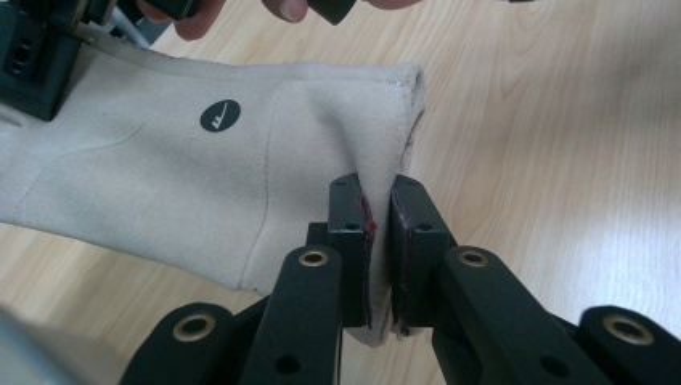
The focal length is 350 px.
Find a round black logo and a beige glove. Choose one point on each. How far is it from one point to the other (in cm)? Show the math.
Round black logo: pixel (220, 116), depth ~ 13.7 cm
Beige glove: pixel (196, 198), depth ~ 13.5 cm
Difference across the image ~ 3.3 cm
Depth difference = 13.7 - 13.5 = 0.2 cm
Total distance = sqrt(difference across the image**2 + depth difference**2) = sqrt(3.3**2 + 0.2**2) = 3.3 cm
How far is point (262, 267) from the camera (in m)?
0.124
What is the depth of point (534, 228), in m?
0.208
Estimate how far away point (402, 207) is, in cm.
8.6
